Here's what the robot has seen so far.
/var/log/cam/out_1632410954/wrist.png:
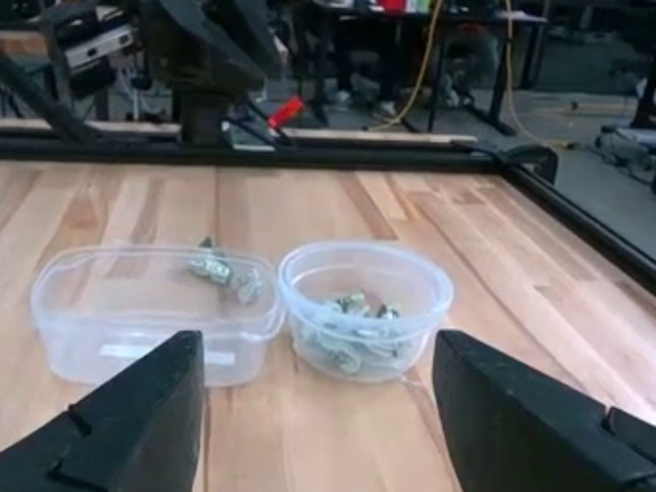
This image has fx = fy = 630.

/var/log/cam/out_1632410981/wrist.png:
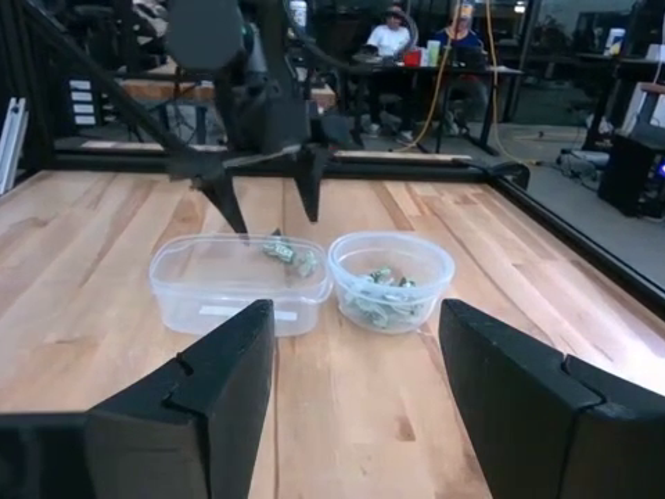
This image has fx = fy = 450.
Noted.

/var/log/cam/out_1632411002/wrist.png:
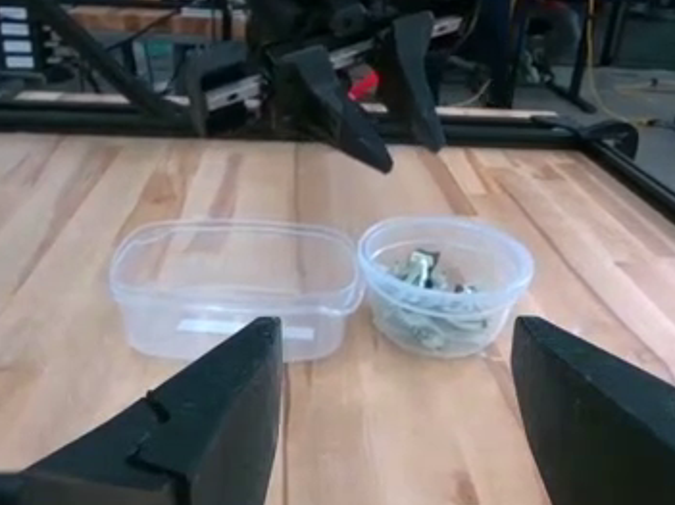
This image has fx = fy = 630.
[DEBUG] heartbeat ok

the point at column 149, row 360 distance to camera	0.36 meters
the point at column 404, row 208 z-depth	0.57 meters
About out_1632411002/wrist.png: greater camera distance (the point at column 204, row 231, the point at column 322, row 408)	the point at column 204, row 231
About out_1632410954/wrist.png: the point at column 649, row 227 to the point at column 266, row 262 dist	2.77 meters
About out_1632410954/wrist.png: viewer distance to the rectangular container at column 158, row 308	0.42 meters
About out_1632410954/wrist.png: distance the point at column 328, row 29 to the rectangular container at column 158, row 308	3.44 meters
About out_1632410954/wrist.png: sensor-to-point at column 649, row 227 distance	2.85 meters
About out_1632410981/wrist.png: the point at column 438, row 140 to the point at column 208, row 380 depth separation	3.46 meters
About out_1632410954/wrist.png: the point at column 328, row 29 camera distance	3.62 meters
